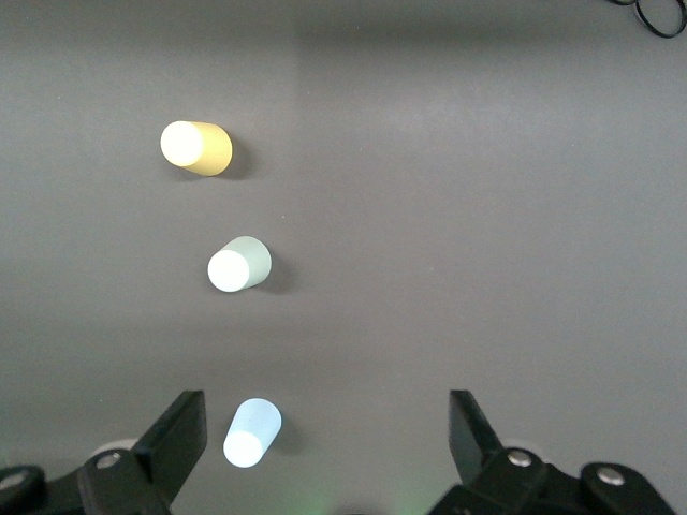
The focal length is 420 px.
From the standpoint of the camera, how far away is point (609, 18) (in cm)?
55.1

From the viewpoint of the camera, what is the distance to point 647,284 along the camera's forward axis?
605mm

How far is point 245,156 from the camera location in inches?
24.02

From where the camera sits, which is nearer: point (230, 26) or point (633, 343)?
point (230, 26)

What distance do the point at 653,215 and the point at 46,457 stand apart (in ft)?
3.44

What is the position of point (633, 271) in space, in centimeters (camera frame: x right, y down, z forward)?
(42.2, 1.9, 60.4)

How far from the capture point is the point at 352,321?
0.64m

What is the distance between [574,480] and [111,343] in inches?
28.53

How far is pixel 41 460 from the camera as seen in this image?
715 millimetres

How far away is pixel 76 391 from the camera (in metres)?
0.69

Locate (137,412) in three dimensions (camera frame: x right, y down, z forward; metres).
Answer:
(-0.349, 0.257, 0.690)

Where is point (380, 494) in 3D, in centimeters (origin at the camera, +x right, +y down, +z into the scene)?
(5.7, 39.2, 68.7)

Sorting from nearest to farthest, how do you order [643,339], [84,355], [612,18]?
[612,18], [643,339], [84,355]

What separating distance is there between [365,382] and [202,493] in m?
0.35

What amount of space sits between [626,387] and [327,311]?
47.4 centimetres

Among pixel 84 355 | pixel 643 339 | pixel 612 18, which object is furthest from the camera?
pixel 84 355

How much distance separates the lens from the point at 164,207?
2.068 ft

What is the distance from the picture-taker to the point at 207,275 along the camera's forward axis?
643 millimetres

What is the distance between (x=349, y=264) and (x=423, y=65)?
0.30 meters

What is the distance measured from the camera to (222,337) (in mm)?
659

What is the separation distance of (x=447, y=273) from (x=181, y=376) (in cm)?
45.5

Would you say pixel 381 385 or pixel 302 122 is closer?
pixel 302 122

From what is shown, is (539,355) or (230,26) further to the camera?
(539,355)
